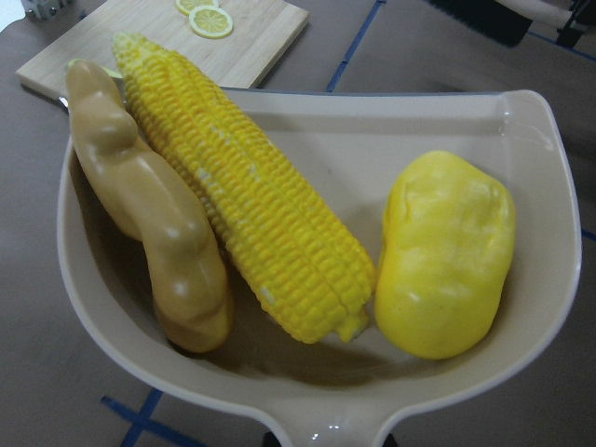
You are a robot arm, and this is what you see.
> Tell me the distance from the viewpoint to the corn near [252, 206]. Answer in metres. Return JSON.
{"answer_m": 0.177}
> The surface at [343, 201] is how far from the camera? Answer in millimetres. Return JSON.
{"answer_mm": 227}
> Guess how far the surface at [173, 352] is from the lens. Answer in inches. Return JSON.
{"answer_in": 6.7}
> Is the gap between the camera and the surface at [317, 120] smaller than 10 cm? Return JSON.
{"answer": false}
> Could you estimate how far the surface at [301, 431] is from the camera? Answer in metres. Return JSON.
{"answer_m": 0.137}
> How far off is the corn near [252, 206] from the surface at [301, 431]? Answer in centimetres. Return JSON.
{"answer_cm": 8.6}
